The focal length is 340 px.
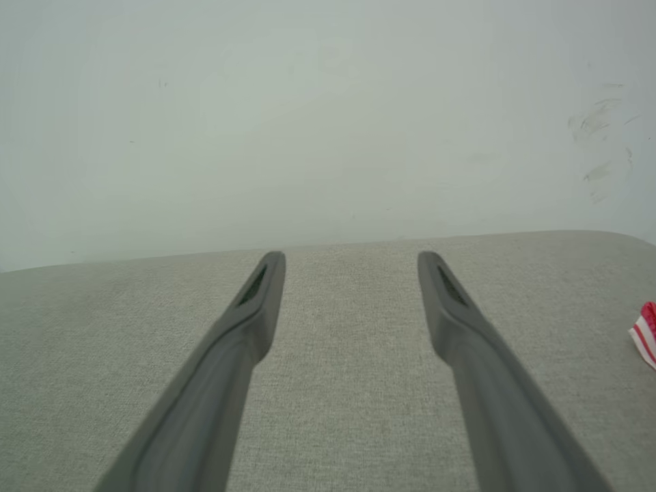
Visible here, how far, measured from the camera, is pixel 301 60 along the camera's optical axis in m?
0.555

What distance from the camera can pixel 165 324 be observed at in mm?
351

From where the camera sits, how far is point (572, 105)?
52.1cm

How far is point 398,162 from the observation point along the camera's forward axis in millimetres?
605

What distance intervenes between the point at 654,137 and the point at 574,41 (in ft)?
0.732

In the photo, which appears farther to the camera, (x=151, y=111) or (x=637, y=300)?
(x=151, y=111)

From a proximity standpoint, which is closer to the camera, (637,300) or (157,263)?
(637,300)

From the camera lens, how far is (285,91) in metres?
0.581

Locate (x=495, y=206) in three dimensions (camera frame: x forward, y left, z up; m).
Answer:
(0.616, -0.316, 0.076)

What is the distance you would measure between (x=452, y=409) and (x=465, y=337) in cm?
17.7

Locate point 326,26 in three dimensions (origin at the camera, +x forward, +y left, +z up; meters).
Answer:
(0.528, 0.003, 0.350)

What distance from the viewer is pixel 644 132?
1.702 feet

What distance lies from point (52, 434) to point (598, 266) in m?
0.523

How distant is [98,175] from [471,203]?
76.1cm

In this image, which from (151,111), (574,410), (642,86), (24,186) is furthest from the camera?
(24,186)

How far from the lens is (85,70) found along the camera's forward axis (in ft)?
2.038

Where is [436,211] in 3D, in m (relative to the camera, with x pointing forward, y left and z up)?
(0.637, -0.211, 0.067)

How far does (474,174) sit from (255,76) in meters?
0.423

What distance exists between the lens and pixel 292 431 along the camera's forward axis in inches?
8.80

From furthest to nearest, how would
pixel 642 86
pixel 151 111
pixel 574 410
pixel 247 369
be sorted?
pixel 151 111, pixel 642 86, pixel 574 410, pixel 247 369

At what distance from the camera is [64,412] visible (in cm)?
26.7

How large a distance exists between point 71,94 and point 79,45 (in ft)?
0.307

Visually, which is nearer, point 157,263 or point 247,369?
point 247,369
